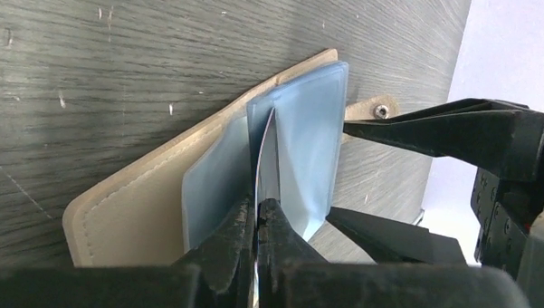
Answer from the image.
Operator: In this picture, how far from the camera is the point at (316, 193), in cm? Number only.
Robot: 20.5
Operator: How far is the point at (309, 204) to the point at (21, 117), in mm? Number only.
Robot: 146
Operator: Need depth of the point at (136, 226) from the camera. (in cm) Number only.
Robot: 11.1
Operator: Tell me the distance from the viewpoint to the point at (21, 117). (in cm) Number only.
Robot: 8.0
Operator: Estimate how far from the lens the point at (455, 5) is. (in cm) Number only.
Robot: 49.0
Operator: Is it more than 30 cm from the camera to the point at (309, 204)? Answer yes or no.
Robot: no
